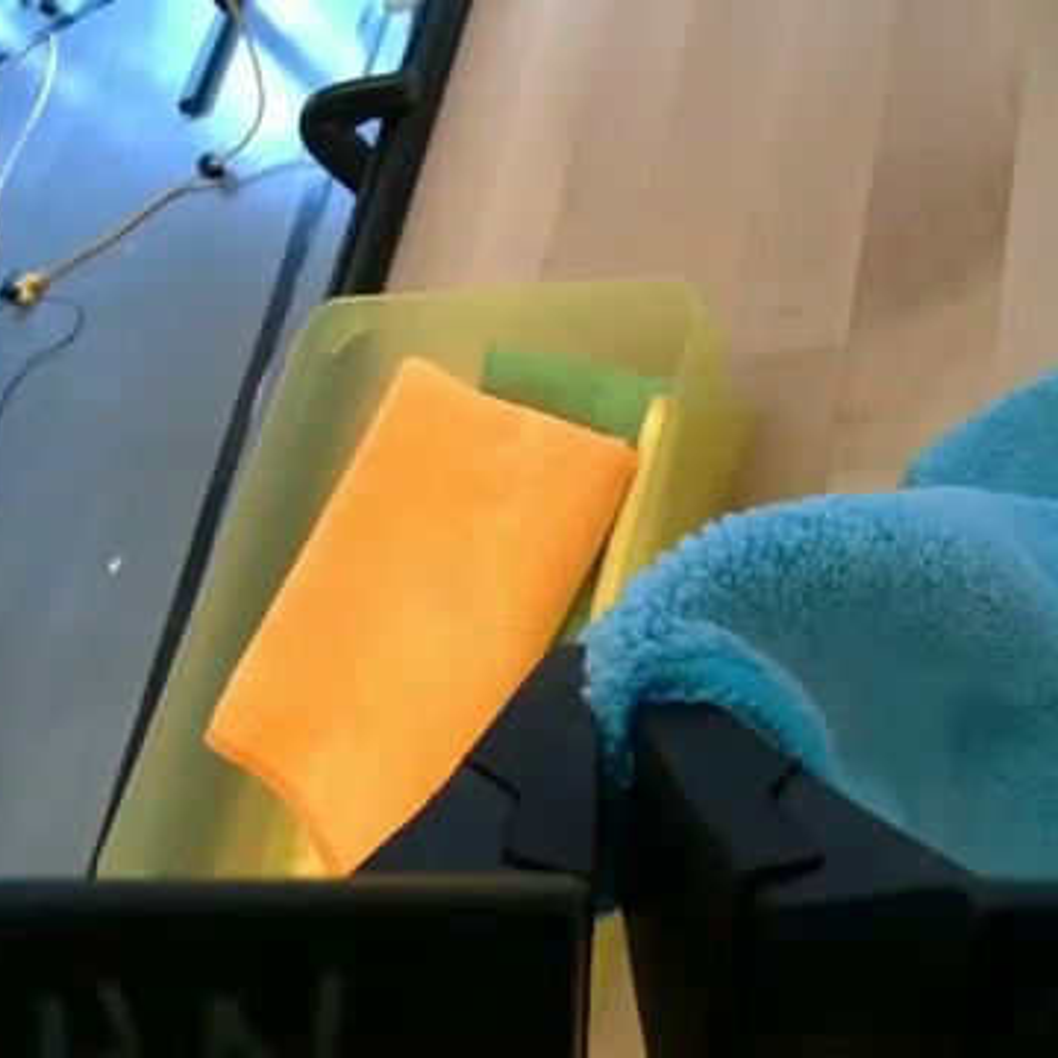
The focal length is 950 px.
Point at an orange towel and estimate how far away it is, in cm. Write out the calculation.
Pixel: (401, 642)
Edge pixels: (302, 823), (527, 410)
Span in the image = √((527 - 302)² + (823 - 410)²) = 470 px
True span ≈ 15.2 cm
Distance = focal length × true span / span in the image = 950 × 15.2 / 470 = 30.7 cm
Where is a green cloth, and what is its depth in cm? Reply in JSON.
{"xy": [577, 392], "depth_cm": 33.1}
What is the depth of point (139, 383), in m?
2.35
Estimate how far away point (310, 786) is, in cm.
31.1
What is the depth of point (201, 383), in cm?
220.0
